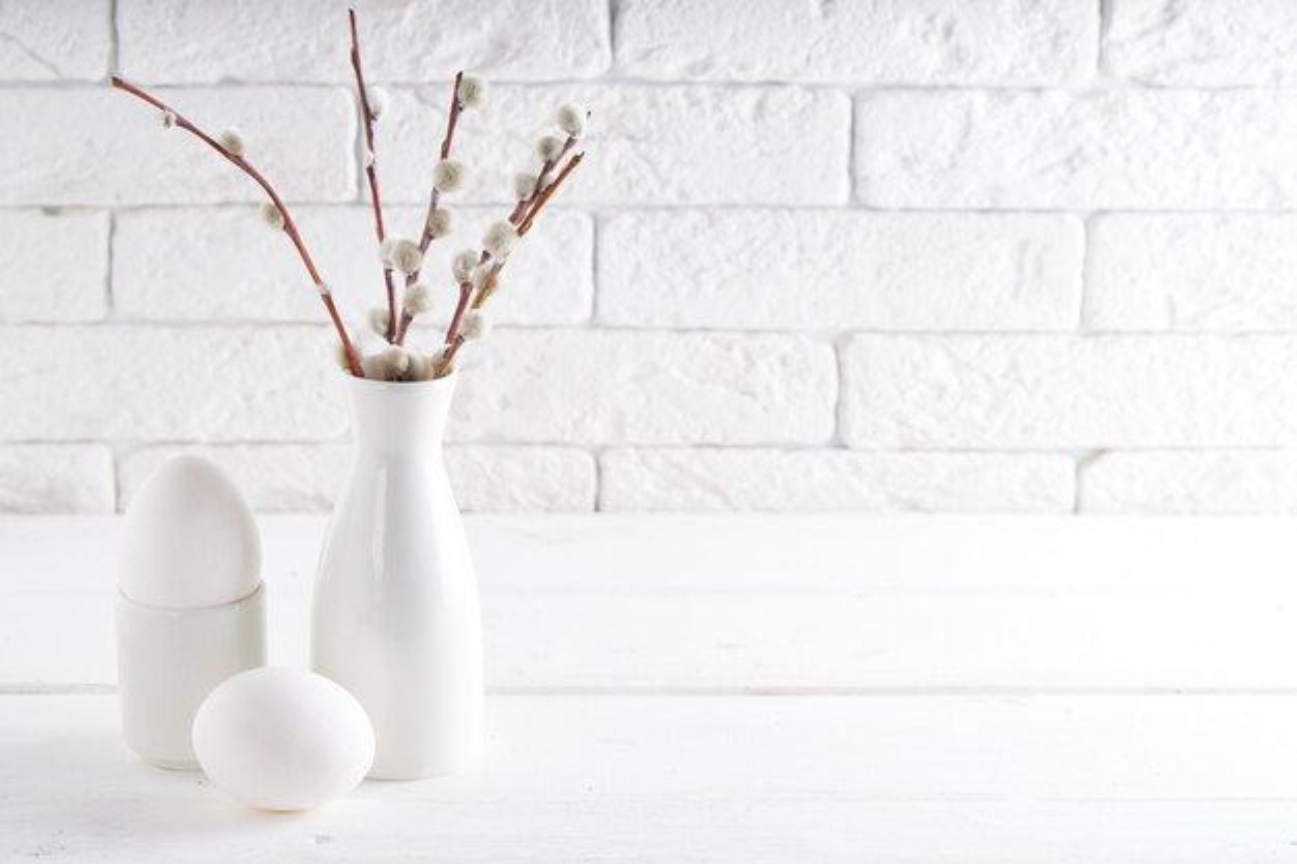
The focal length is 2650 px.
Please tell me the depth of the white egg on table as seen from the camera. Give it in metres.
Approximately 0.836 meters.
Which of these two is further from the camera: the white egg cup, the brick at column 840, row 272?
The brick.
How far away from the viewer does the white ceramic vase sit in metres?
Approximately 0.872 meters.
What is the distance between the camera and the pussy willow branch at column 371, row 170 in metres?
Approximately 0.870 meters.
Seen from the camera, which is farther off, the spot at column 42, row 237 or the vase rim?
The spot at column 42, row 237.
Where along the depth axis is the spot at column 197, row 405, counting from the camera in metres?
Approximately 1.200 meters.
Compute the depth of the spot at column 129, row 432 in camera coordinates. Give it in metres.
Approximately 1.201 meters.
